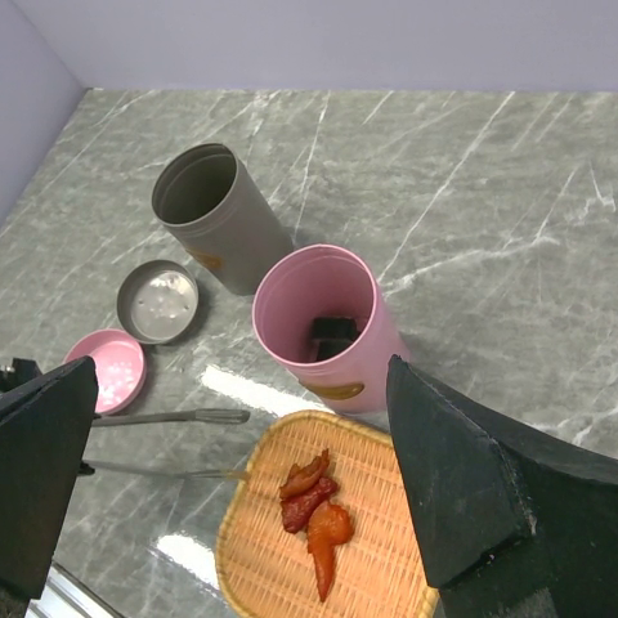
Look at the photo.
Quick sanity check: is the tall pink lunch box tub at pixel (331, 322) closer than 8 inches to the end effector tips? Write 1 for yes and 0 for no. 0
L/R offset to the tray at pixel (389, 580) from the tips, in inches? 4.6 inches right.
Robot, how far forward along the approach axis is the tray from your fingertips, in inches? 0.5 inches.
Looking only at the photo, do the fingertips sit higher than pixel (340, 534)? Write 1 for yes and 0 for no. 1.
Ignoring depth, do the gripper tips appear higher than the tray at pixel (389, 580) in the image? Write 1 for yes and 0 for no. 1.
